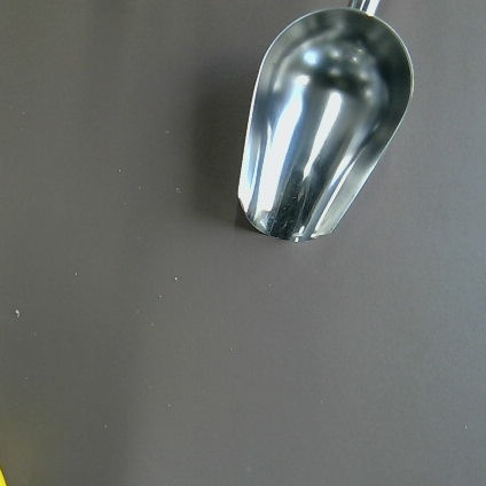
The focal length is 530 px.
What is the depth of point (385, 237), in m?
0.367
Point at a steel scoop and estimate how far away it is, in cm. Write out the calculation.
Pixel: (327, 125)
Edges: (252, 100), (393, 135)
Size in pixels = sqrt((393 - 252)^2 + (135 - 100)^2) = 145 px
Physical size: about 9.4 cm
Depth = focal length * physical size / size in pixels = 530 * 9.4 / 145 = 34.4 cm
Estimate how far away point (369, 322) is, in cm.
36.3
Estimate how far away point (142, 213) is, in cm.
37.5
